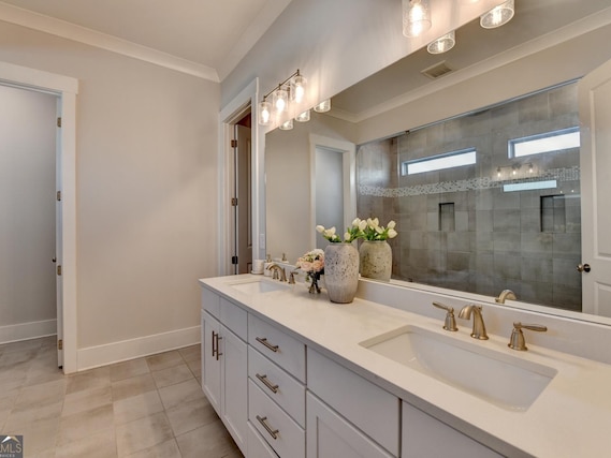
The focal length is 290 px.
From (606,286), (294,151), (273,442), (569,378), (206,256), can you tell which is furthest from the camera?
(206,256)

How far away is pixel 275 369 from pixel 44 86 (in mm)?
2748

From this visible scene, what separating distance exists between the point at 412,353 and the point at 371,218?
64 cm

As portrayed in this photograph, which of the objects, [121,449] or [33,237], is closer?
[121,449]

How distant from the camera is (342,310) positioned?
1.24 metres

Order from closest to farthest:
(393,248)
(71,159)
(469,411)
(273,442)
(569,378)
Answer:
(469,411)
(569,378)
(273,442)
(393,248)
(71,159)

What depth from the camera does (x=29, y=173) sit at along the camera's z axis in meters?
2.93

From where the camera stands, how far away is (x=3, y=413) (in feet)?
5.69

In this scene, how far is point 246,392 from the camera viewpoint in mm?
1301

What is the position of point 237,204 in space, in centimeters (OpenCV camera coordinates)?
(-71, -26, 297)

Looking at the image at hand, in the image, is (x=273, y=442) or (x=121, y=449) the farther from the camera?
(x=121, y=449)

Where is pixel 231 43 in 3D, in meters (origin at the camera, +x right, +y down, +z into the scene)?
(-0.66, -1.63, 2.52)

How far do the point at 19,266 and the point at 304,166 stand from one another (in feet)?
10.6

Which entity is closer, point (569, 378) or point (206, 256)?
point (569, 378)

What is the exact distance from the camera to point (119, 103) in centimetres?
250

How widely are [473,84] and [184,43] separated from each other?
2461mm

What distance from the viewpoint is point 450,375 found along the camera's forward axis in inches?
35.9

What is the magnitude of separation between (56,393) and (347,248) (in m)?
2.31

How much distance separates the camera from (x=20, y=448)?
1466mm

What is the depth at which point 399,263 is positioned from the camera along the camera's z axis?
1.32 metres

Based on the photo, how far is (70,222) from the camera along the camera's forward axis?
2.28 metres

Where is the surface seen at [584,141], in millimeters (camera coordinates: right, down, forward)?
(793, -251, 842)

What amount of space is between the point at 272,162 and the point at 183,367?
1.87 metres
